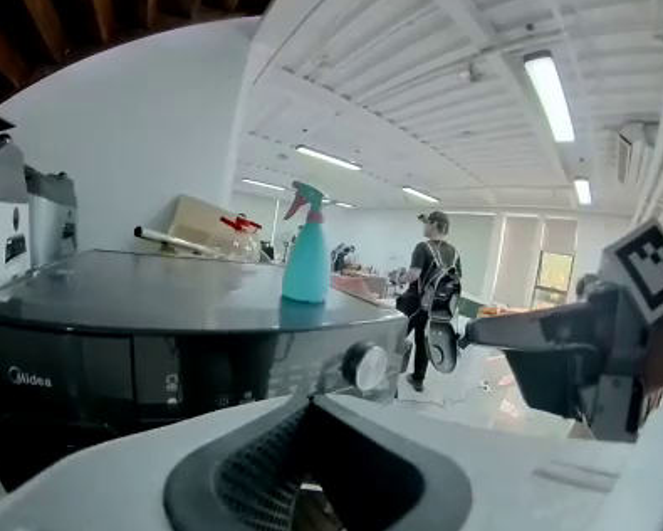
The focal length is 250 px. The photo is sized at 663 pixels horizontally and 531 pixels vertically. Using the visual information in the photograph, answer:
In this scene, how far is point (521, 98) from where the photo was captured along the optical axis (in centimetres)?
170.3

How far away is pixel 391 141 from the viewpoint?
360.6 cm

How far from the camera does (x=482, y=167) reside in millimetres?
3844

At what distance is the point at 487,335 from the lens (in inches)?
7.54

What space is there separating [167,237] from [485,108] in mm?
3182

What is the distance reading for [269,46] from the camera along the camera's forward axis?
5.149ft

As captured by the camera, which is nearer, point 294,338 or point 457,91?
point 294,338

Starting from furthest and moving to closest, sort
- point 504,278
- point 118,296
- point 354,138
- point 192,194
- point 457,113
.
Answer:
point 504,278 > point 354,138 > point 457,113 > point 192,194 > point 118,296

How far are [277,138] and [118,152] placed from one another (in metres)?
3.349

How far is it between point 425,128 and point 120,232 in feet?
11.633

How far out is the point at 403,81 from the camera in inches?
87.62

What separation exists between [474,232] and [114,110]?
659.6cm

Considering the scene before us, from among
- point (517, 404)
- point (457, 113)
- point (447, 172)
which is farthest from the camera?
point (447, 172)

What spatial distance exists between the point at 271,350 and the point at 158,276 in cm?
27.5

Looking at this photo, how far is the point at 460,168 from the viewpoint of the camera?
4.111m

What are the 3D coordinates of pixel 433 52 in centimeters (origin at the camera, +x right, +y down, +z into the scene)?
(89.9, -179.7, 172.4)

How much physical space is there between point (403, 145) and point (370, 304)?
387.2cm

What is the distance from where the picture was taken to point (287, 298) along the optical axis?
15.80 inches

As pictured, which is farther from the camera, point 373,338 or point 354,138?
point 354,138

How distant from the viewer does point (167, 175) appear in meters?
1.311

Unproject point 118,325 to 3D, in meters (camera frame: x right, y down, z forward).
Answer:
(-0.190, 0.054, 0.179)

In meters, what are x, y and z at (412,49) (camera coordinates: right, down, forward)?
(0.716, -1.830, 1.744)

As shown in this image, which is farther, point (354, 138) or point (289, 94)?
point (354, 138)
